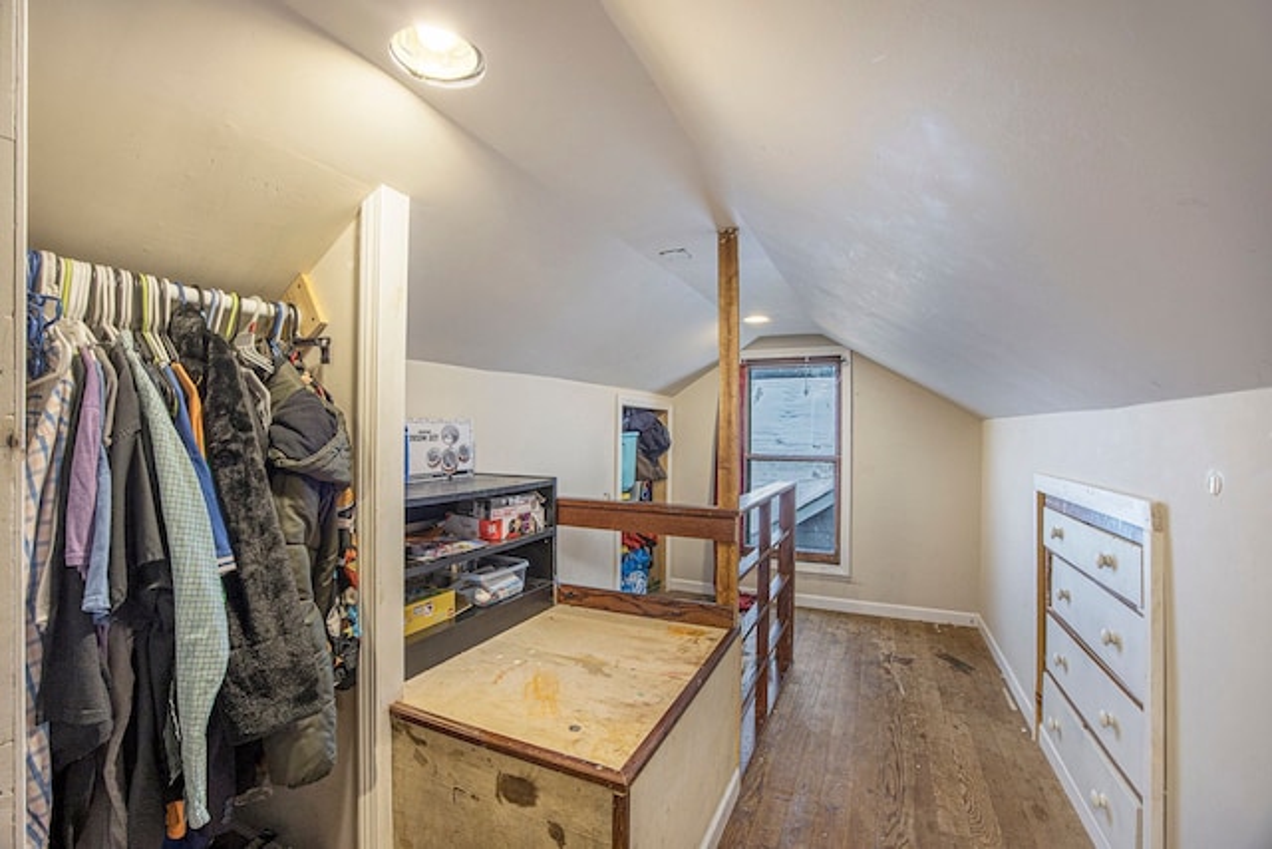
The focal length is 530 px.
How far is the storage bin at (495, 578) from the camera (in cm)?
176.8
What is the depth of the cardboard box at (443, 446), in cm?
194.1
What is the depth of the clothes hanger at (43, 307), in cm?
83.9
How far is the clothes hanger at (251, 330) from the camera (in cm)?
117.6
